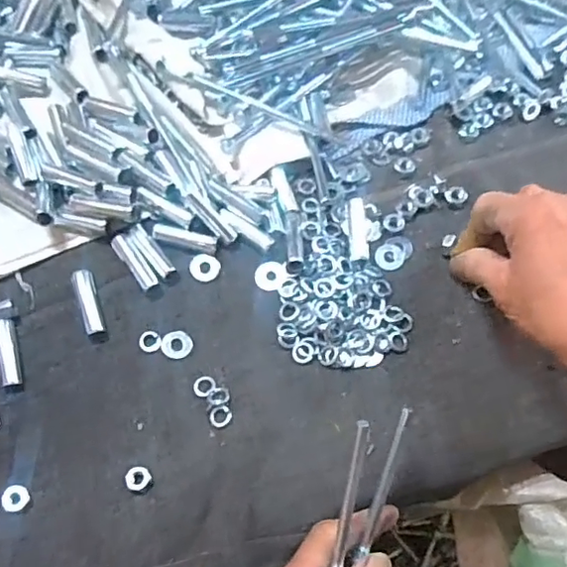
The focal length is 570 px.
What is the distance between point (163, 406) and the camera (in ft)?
1.108

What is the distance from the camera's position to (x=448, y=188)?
415 mm

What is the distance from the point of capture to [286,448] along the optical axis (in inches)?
12.81

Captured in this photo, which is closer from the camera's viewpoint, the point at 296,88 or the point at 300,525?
the point at 300,525

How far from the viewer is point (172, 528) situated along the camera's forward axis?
29.9 cm

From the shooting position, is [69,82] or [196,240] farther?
[69,82]

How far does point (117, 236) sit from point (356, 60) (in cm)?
23.5

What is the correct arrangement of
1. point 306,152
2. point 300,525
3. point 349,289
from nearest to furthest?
point 300,525, point 349,289, point 306,152

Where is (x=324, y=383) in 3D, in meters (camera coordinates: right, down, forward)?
(0.025, 0.062, 0.350)

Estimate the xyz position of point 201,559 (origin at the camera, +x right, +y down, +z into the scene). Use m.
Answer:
(-0.044, 0.148, 0.290)

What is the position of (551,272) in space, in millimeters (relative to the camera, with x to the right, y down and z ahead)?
(139, -5, 309)

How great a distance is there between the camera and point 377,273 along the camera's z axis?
387 mm

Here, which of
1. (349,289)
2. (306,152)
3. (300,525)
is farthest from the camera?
(306,152)

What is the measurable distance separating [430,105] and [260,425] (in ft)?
0.908

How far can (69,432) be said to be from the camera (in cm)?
32.9

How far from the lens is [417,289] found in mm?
385

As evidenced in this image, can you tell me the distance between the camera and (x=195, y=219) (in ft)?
1.272

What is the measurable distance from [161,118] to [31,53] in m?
0.121

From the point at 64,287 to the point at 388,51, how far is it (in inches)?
11.98

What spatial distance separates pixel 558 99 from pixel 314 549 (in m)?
0.373

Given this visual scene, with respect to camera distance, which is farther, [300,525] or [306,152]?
[306,152]

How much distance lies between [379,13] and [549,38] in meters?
0.133

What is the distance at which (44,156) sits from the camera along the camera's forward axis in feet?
1.316
